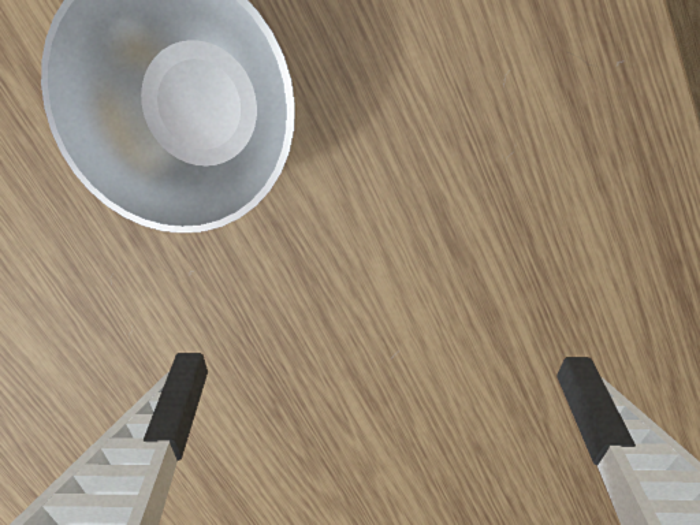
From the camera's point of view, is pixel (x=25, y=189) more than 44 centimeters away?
no
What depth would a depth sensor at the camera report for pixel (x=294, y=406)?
30 centimeters, roughly.
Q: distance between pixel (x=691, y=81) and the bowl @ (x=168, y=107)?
About 83 centimeters.
